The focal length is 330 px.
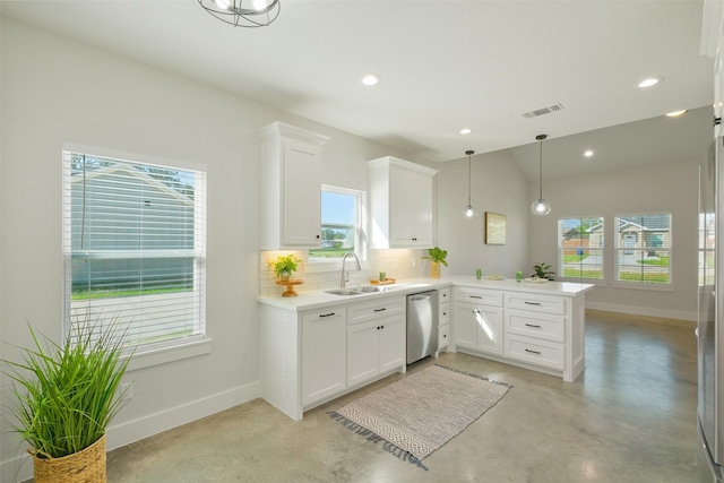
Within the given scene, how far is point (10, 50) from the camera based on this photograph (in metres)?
1.96

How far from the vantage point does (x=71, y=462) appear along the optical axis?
1479mm

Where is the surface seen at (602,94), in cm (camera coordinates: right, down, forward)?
(209, -128, 288)

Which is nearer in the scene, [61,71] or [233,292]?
[61,71]

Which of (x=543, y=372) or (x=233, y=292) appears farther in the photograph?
(x=543, y=372)

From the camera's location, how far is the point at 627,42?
2.14 m

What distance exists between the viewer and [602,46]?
220 centimetres

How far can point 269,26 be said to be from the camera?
2.01 m

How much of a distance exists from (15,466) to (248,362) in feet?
4.87

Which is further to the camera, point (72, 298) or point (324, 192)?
point (324, 192)

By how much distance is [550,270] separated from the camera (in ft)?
25.2

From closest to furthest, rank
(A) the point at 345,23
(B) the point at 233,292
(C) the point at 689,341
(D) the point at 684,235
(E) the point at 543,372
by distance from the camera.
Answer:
(A) the point at 345,23, (B) the point at 233,292, (E) the point at 543,372, (C) the point at 689,341, (D) the point at 684,235

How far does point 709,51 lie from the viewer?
6.39 feet

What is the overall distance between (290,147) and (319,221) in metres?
0.73

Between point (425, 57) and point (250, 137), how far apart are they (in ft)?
5.50

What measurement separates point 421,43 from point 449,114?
4.29 feet

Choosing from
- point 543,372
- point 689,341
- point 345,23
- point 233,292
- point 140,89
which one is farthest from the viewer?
point 689,341

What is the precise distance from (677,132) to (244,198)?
700 centimetres

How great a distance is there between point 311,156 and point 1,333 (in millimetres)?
2423

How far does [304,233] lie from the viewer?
3.09 meters

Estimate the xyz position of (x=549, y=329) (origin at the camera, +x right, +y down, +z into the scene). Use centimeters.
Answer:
(200, 94, 354)

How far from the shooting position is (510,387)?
3.28m

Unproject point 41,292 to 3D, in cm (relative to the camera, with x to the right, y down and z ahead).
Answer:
(-199, 32, 205)
